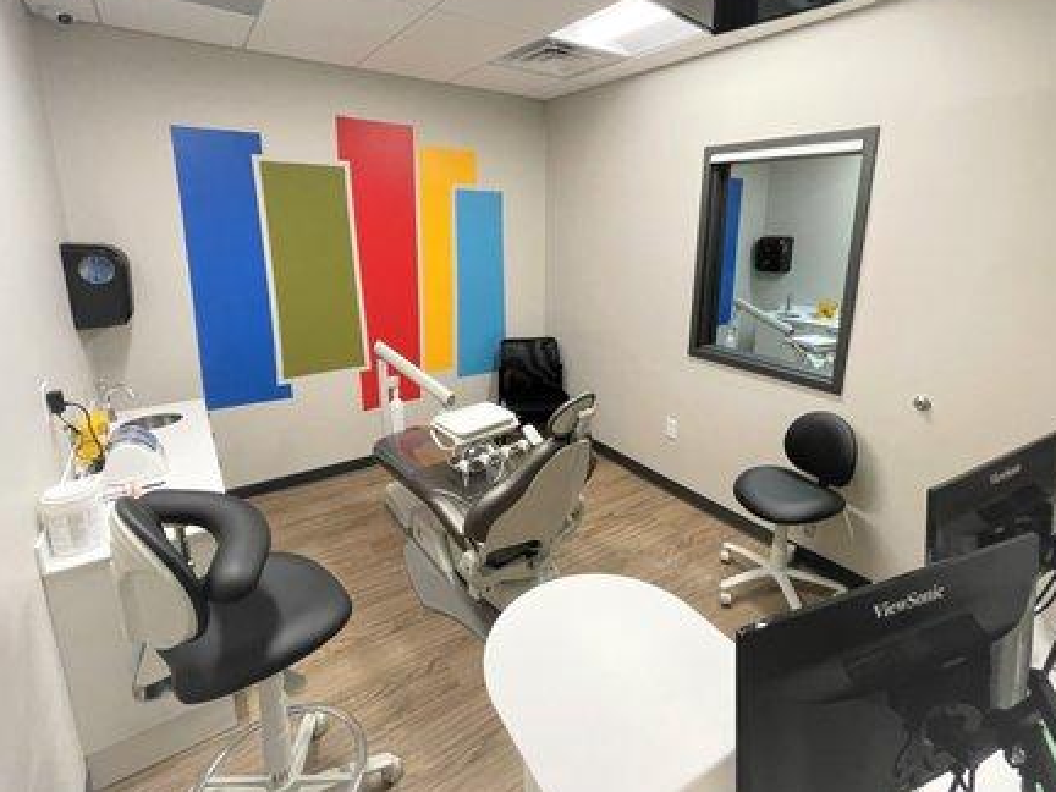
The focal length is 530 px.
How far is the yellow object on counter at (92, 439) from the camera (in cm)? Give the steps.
Endpoints: (99, 408), (86, 470)
Actual size: about 23.7 cm
Size in pixels = sqrt((99 - 86)^2 + (470 - 408)^2) = 63 px
Distance from the camera = focal length * actual size / size in pixels = 530 * 23.7 / 63 = 199.4 cm
